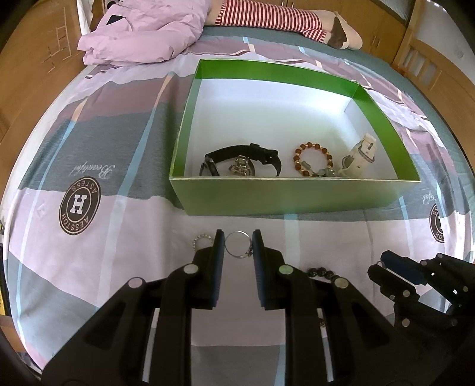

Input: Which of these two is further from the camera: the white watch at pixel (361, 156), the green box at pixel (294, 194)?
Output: white watch
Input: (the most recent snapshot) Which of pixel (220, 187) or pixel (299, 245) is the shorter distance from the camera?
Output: pixel (220, 187)
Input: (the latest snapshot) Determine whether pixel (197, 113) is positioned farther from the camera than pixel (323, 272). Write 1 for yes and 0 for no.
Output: 1
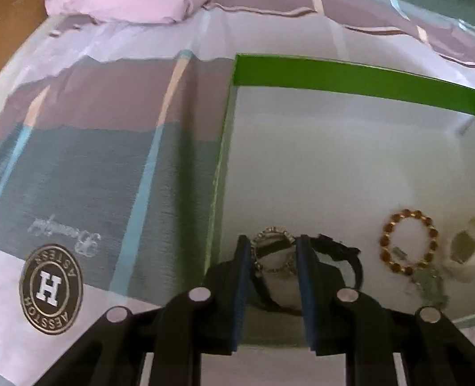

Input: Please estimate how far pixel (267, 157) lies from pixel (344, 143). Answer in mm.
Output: 77
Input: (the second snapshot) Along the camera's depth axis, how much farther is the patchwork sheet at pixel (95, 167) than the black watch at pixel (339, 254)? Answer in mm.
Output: 71
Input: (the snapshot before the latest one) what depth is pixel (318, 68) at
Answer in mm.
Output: 376
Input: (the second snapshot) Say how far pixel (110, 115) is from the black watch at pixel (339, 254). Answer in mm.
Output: 270
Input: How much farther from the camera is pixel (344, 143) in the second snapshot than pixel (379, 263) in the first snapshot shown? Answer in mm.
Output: 112
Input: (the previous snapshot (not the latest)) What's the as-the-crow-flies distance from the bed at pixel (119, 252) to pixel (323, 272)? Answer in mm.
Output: 213
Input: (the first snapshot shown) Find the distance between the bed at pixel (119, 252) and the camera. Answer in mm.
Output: 154
